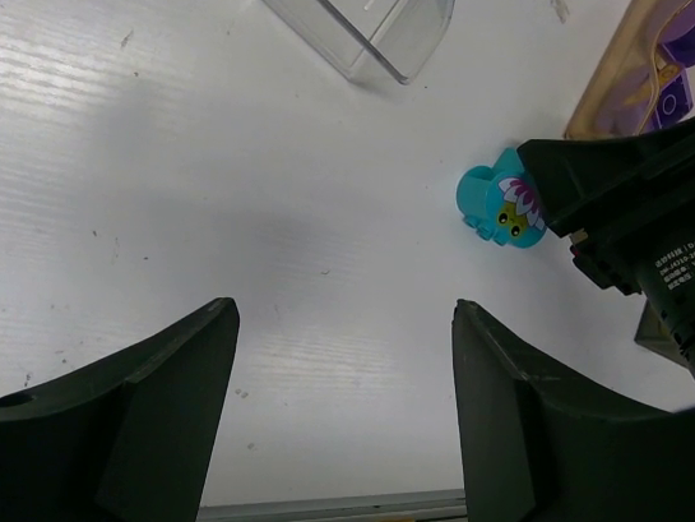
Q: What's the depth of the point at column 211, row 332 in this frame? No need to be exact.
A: about 13cm
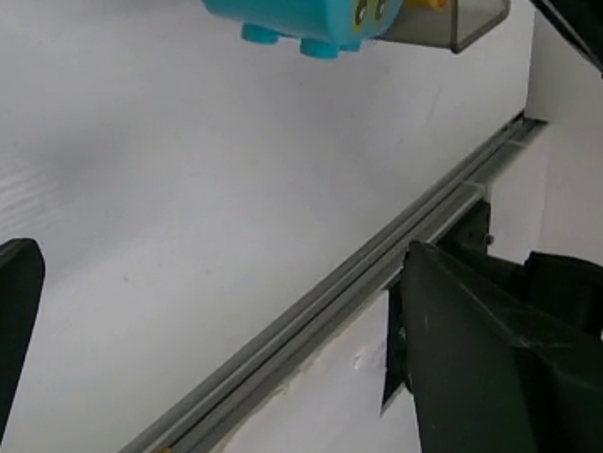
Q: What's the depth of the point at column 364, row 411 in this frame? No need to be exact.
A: about 54cm
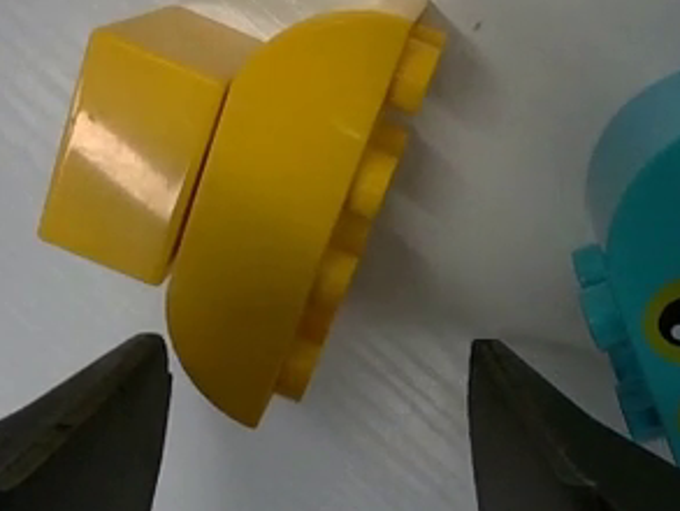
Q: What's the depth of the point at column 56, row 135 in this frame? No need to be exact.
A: about 16cm
